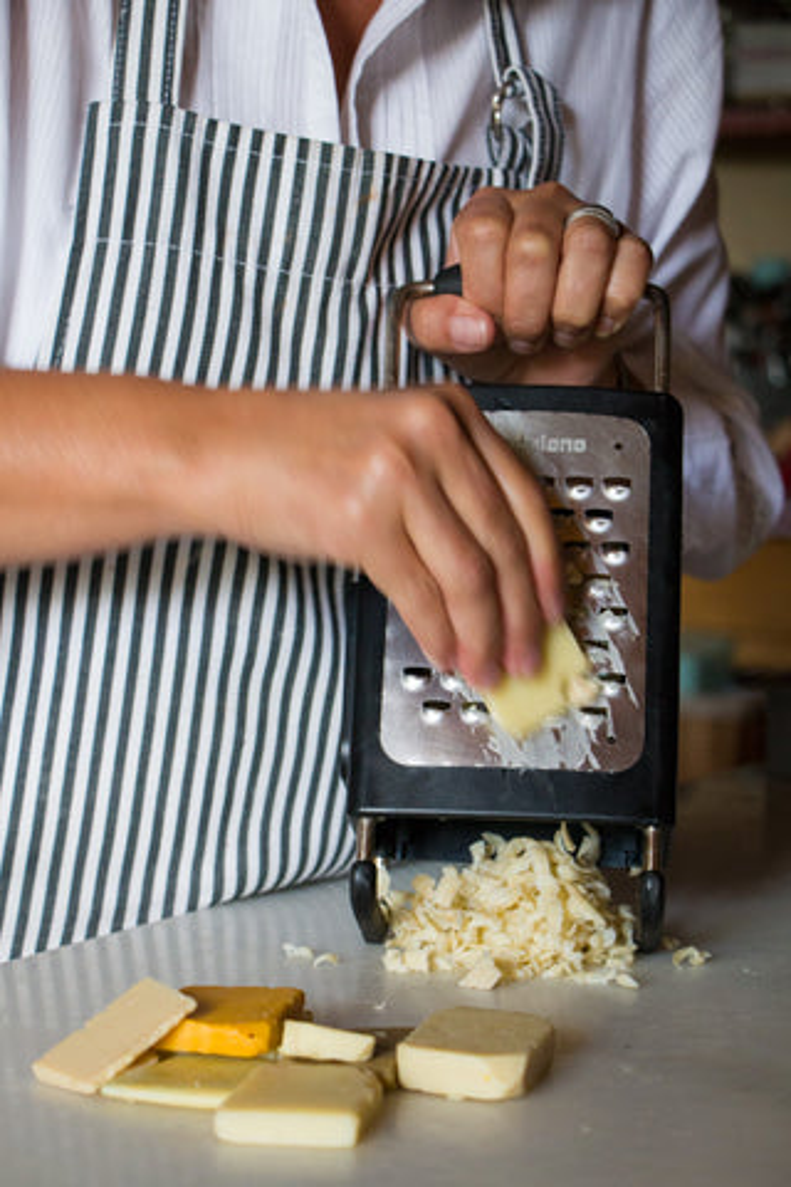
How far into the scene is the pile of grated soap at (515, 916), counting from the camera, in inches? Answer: 31.2 inches
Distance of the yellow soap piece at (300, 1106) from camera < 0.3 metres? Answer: no
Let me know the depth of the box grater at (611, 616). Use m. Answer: 0.789 metres
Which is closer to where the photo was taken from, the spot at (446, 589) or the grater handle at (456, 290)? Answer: the spot at (446, 589)
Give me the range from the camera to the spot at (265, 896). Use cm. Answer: 89.3 centimetres
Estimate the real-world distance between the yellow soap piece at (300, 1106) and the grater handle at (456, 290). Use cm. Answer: 33.8 centimetres
